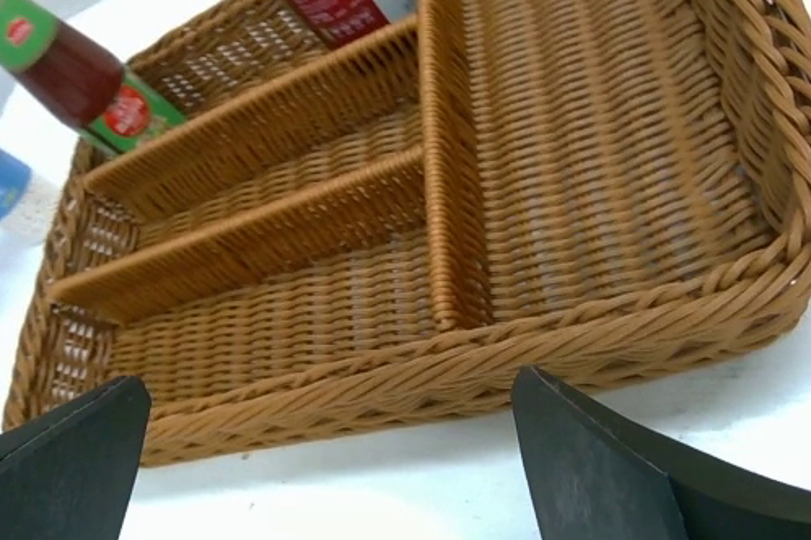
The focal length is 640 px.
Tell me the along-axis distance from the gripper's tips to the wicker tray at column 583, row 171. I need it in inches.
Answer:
5.6
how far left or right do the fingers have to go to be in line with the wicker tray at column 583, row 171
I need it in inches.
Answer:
4.3 right
